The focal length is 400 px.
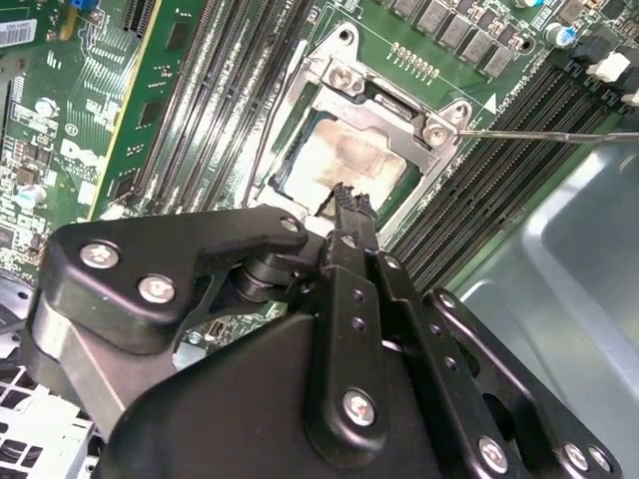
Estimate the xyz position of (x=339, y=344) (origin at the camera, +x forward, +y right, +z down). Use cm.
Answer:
(7.4, 0.4, 2.0)

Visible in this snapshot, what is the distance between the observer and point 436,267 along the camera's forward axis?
8.13 inches

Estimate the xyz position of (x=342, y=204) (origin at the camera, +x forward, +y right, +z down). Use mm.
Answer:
(155, 10, -13)

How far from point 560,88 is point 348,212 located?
3.88 inches

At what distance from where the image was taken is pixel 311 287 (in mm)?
112

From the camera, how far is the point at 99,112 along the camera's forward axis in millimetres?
162

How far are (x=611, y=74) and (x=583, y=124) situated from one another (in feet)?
0.096

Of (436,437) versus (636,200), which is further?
(636,200)

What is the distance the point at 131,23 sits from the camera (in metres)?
0.136

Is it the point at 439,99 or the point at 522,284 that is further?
the point at 522,284

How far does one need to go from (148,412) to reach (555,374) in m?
0.150

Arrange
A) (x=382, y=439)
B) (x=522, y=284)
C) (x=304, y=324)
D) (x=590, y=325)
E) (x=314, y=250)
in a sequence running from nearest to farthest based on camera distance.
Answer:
(x=382, y=439), (x=304, y=324), (x=314, y=250), (x=590, y=325), (x=522, y=284)

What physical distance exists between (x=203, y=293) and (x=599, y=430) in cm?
13.3

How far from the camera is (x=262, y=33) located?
0.145 m

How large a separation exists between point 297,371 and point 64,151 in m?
0.158

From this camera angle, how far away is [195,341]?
0.236 meters

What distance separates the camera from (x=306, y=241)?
0.117 m

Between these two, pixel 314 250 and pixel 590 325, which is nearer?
pixel 314 250

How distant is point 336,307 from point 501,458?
3.9 centimetres

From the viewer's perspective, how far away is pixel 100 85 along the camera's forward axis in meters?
0.156

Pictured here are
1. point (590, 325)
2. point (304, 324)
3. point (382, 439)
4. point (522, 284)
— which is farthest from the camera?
point (522, 284)

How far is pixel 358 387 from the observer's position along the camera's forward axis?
0.218ft

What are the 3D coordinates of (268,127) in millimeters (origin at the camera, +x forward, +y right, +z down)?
(164, -20, -46)
